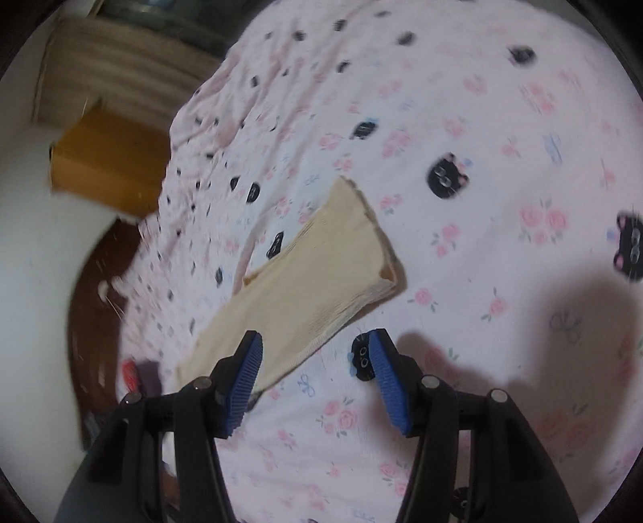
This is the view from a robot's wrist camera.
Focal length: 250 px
Q1. Tell me how far into the scene the spot at [286, 77] sits, measured from the camera. Answer in inches. Just the number.
A1. 15.9

Q2. Identify whichever of the spot at [116, 285] and the spot at [428, 99] lies farther from the camera.
A2. spot at [116, 285]

Q3. how far between the spot at [116, 285] and the spot at [340, 280]
Answer in inches. Just the number.
A3. 70.8

